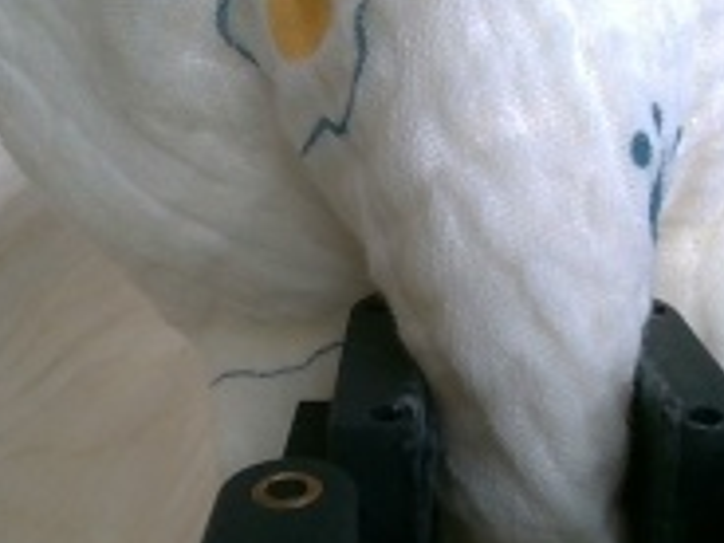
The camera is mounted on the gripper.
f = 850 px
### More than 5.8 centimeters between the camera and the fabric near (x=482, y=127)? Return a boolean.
true

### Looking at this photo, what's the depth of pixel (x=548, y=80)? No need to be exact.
8 centimeters

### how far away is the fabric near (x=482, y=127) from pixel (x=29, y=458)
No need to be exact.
14 centimeters

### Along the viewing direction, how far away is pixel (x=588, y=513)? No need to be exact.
8 centimeters

